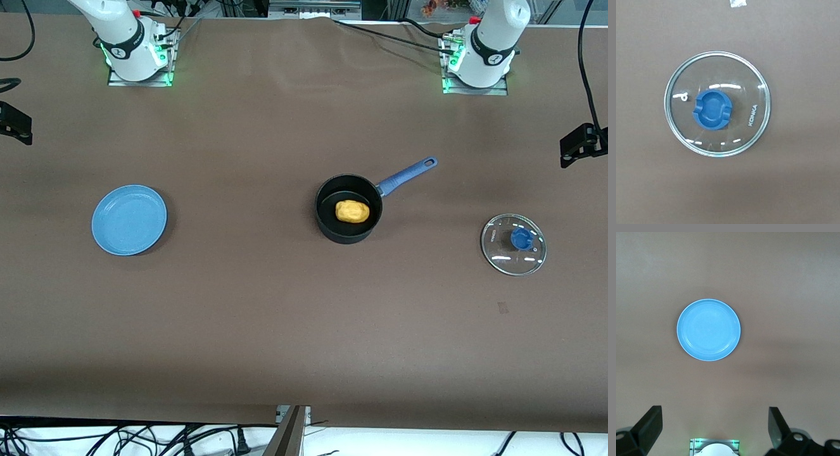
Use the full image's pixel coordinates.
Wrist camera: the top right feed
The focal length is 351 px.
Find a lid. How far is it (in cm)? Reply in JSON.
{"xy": [716, 115], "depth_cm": 52.0}
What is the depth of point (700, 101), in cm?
51.5
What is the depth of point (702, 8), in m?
0.544
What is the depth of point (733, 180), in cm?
58.8
